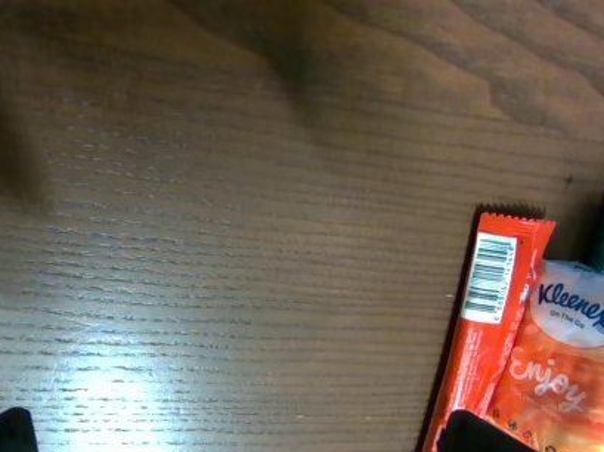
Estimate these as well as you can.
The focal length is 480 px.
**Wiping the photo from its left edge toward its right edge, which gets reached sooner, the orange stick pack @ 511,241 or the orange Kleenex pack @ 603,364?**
The orange stick pack.

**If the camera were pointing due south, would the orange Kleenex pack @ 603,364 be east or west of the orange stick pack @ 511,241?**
West.

